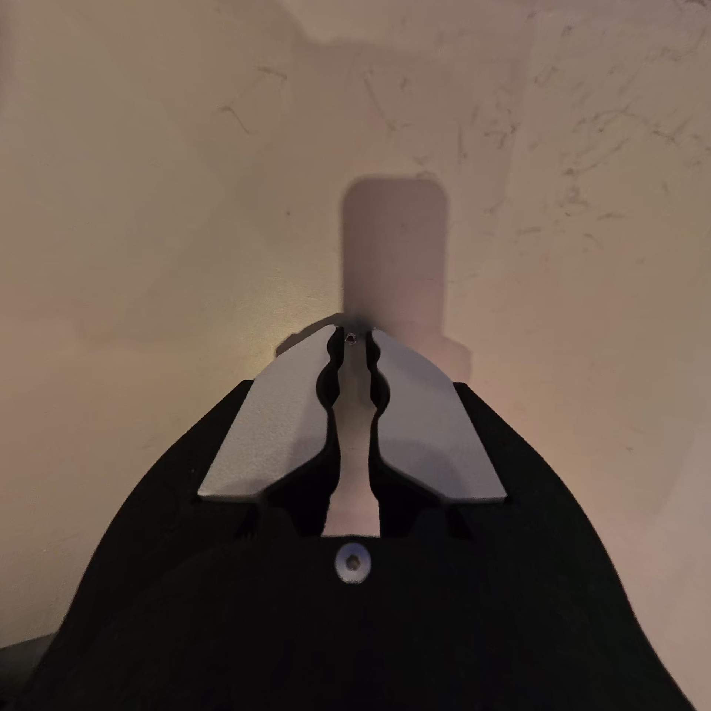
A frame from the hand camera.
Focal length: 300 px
The spot at [177, 431] vs the spot at [340, 343]: is the first one nearer the camera? Reply YES or NO. NO
How far away does the spot at [480, 167] sit from the point where this was shot? 5.3 in
Distance from the spot at [282, 425] to the spot at [177, 431]? 4.0 in
Need to know the nearer one: the spot at [349, 219] or the spot at [282, 425]. the spot at [282, 425]
Looking at this photo, what's the depth of the spot at [32, 145]? 4.8 in
how far is the spot at [349, 219] from the spot at [340, 343] in real life 2.3 in
I want to know how far the spot at [414, 645] is from the camera. 1.6 in
